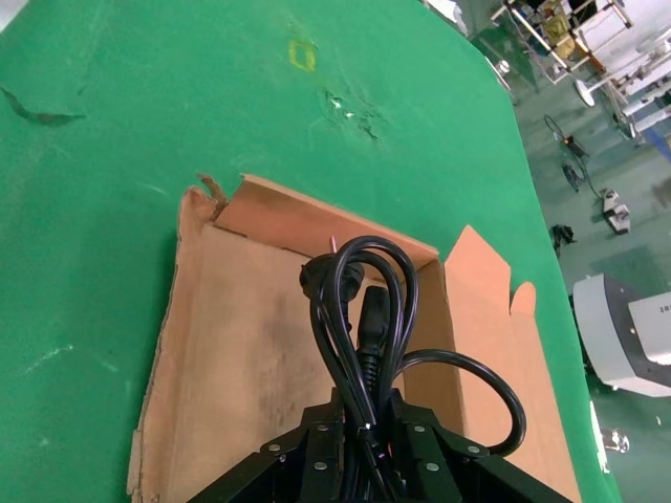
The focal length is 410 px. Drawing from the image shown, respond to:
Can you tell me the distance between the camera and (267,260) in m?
0.300

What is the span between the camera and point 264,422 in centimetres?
25.3

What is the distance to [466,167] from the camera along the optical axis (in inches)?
21.62

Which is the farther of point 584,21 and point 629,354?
point 584,21

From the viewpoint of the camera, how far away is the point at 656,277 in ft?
11.826

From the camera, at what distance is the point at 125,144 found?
272mm

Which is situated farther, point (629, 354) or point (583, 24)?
point (583, 24)

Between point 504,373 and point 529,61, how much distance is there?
454.9 cm

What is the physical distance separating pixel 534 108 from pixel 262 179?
3936 mm

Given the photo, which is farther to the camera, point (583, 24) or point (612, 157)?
point (612, 157)

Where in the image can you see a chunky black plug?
(316,275)

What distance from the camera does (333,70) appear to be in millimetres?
453

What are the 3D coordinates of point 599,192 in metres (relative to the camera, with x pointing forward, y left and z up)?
(3.628, -2.330, 0.551)

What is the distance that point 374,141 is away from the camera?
44.6 centimetres

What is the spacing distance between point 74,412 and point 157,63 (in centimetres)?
25.1

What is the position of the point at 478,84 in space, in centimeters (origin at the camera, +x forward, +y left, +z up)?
(69.5, -24.0, 28.9)

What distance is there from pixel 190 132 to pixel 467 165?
1.241ft

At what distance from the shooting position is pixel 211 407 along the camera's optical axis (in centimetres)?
23.8
